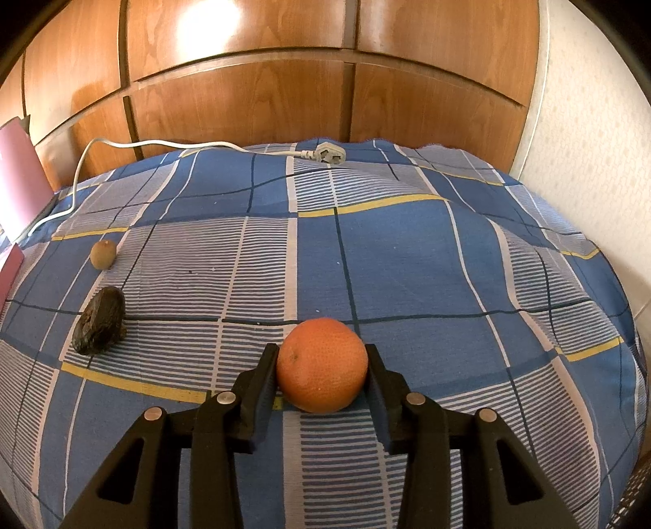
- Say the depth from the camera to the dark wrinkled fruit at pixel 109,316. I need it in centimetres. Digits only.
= 10.2
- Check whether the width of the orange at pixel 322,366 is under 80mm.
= yes
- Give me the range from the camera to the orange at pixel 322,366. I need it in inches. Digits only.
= 3.6
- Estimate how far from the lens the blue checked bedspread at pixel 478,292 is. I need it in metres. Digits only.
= 0.158
